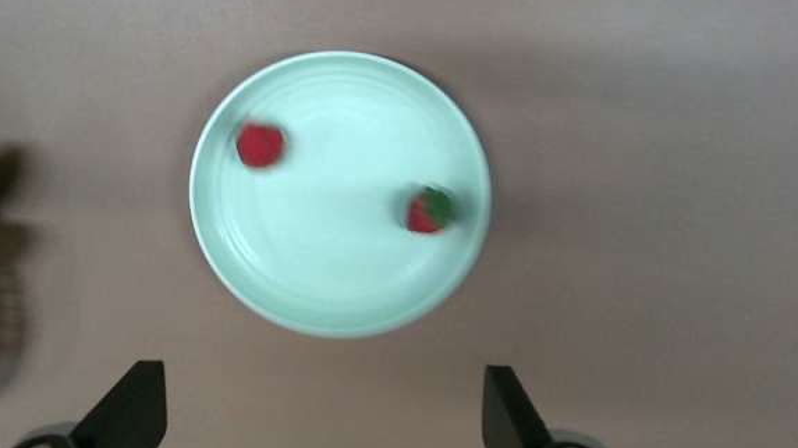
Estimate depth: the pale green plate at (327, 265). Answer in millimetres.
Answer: 390
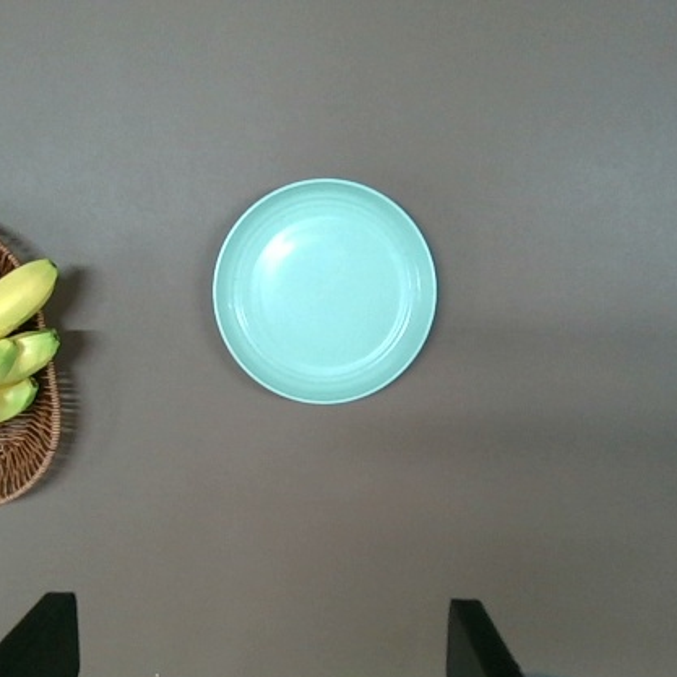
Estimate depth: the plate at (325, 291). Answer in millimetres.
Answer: 576
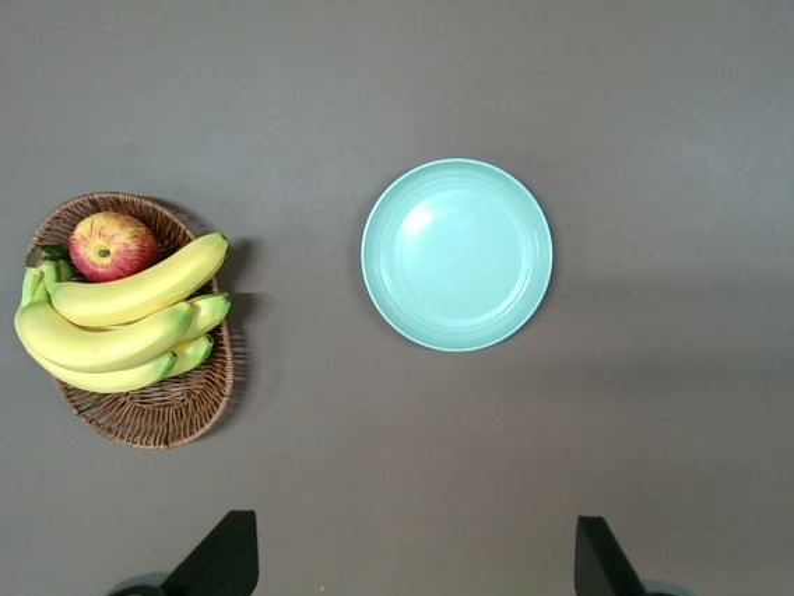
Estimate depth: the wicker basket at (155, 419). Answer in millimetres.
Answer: 618
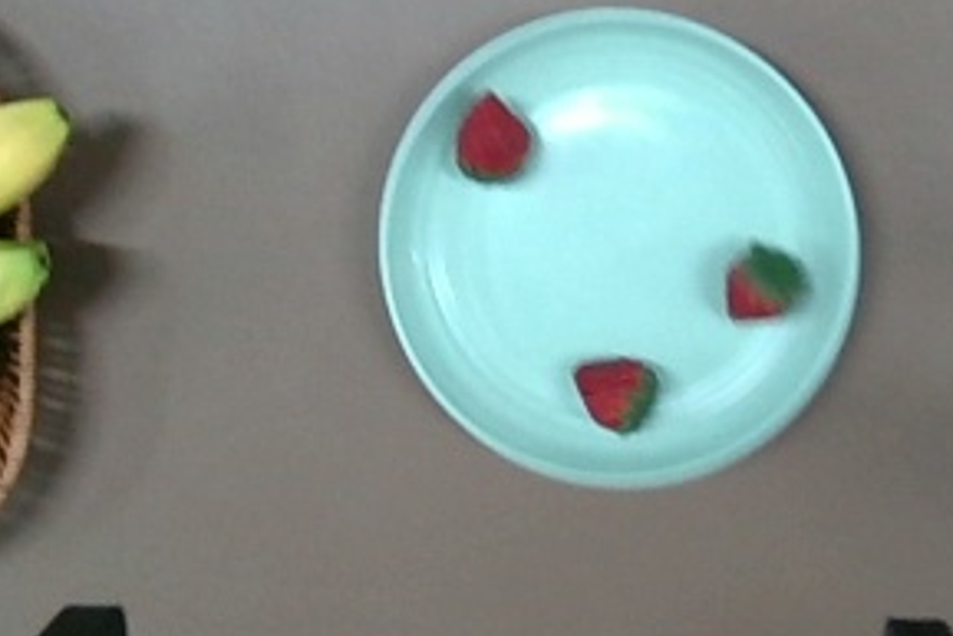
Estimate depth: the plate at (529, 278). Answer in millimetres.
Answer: 552
